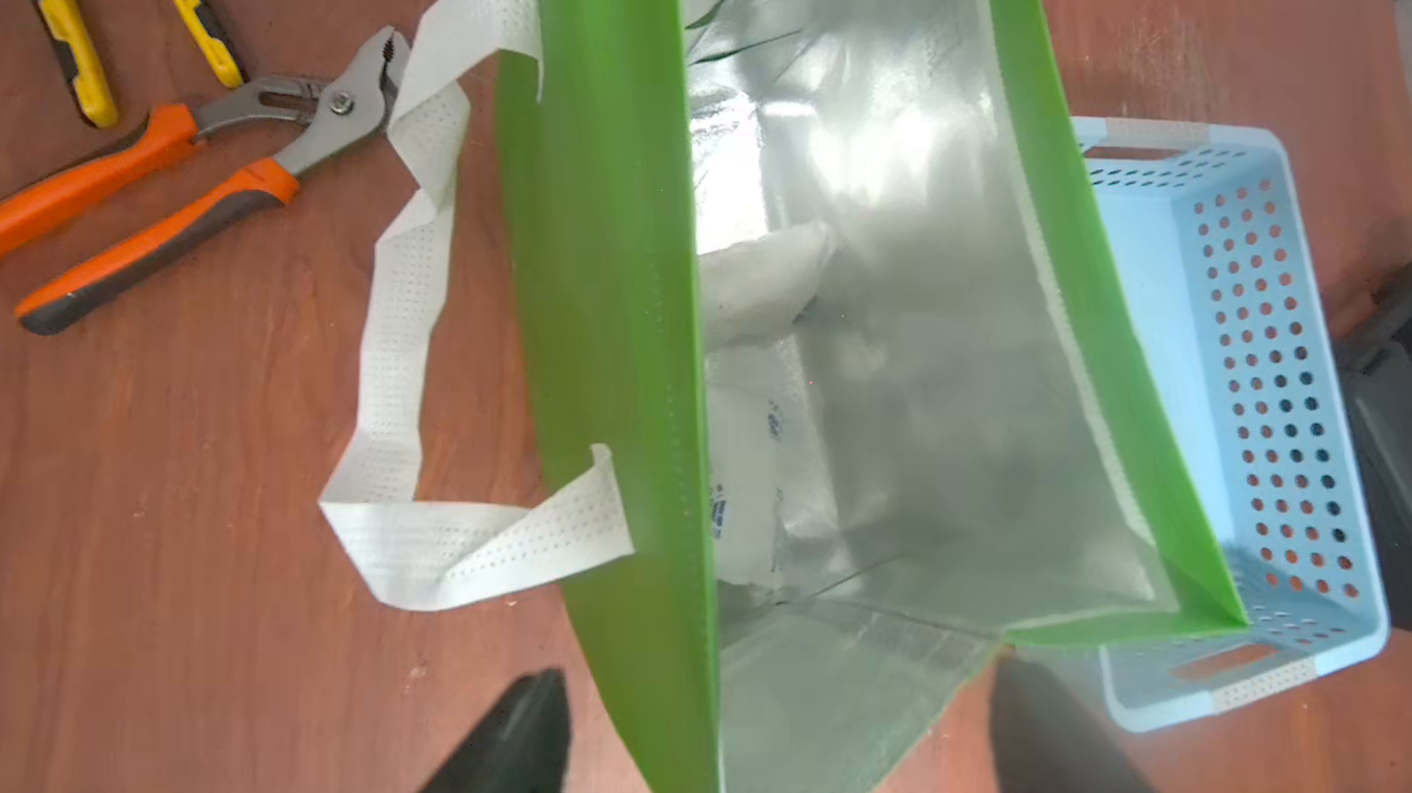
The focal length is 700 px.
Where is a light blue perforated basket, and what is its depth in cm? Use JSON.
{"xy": [1194, 186], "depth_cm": 50.8}
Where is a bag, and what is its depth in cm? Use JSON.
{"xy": [818, 499], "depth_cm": 38.5}
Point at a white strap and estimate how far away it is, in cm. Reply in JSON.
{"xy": [436, 555], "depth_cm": 17.3}
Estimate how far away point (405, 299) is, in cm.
22.7
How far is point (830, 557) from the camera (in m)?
0.381
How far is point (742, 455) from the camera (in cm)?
37.7
